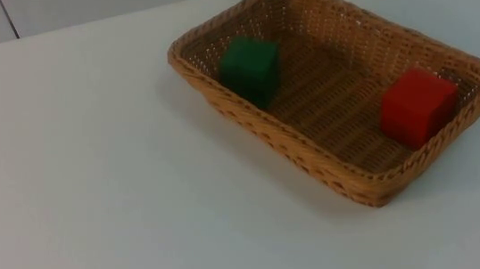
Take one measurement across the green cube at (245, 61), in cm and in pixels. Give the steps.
True span: about 6.3 cm
Opposite edges: (227, 51), (279, 82)
Apparent span = sqrt((279 - 227)^2 + (82 - 51)^2) = 61 px
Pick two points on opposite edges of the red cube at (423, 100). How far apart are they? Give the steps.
True span: about 7.2 cm
Opposite edges: (388, 136), (444, 79)
Apparent span = sqrt((444 - 388)^2 + (136 - 79)^2) = 80 px
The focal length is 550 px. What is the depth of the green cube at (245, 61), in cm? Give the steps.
Depth = focal length * true span / apparent span = 550 * 6.3 / 61 = 56.8 cm
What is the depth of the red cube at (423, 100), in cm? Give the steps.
Depth = focal length * true span / apparent span = 550 * 7.2 / 80 = 49.5 cm
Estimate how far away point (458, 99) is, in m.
0.527
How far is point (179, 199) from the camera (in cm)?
51.2
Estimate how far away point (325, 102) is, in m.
0.573
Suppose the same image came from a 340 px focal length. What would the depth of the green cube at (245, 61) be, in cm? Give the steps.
Depth = focal length * true span / apparent span = 340 * 6.3 / 61 = 35.1 cm
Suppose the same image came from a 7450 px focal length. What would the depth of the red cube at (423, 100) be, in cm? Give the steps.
Depth = focal length * true span / apparent span = 7450 * 7.2 / 80 = 670.5 cm
